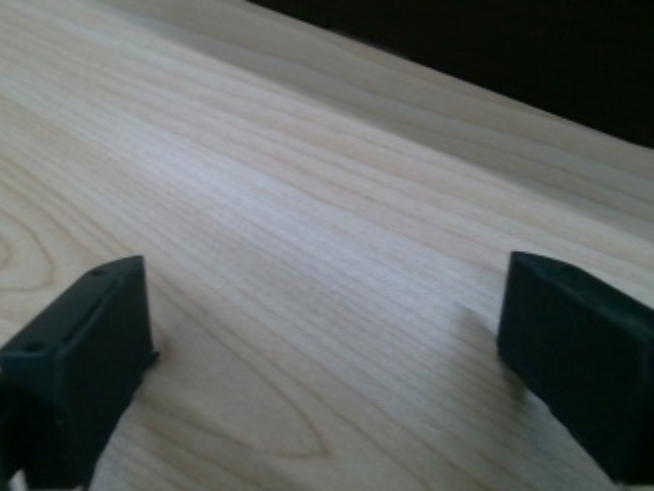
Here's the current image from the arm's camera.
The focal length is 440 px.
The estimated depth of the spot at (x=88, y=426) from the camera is 2.4 inches.
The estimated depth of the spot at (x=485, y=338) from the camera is 4.2 inches.
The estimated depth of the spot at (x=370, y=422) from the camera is 3.8 inches.
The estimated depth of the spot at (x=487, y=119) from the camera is 5.5 inches.
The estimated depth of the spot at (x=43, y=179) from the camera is 4.7 inches.
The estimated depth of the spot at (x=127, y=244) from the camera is 4.4 inches.
